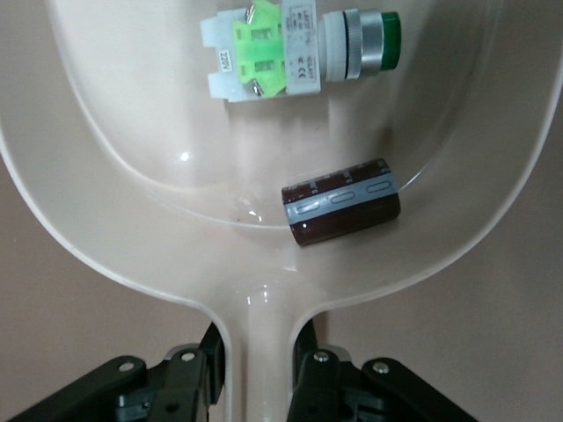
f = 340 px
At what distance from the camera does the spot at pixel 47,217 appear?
136 mm.

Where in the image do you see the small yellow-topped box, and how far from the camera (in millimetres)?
Small yellow-topped box not found.

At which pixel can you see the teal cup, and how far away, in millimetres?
Not in this picture.

